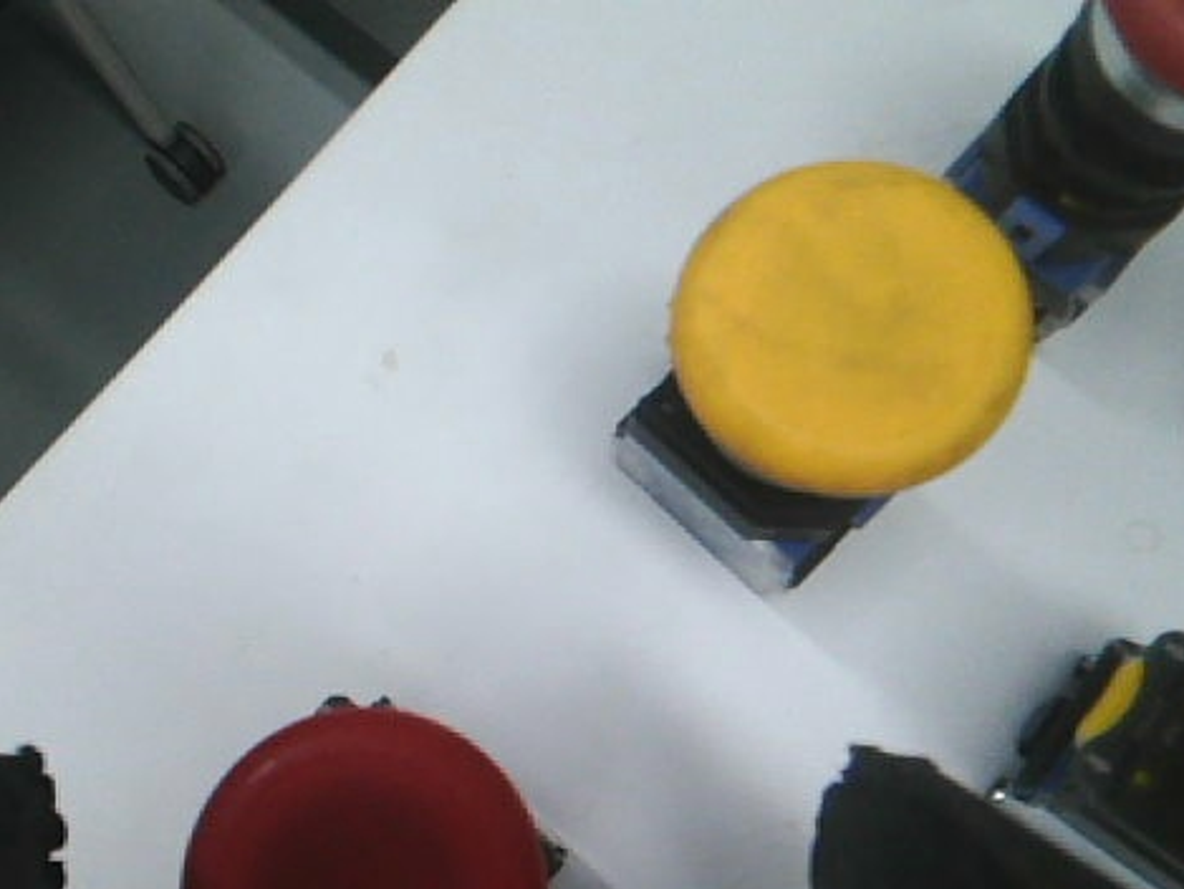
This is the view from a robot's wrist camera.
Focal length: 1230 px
<question>Would the horizontal pixel coordinate of the centre be smaller than that of the yellow button at (x=852, y=334)?</question>
<answer>yes</answer>
<question>Scanning the image from left to right, is the red button at (x=364, y=882) passed before the yellow button at (x=852, y=334)?</question>
<answer>yes</answer>
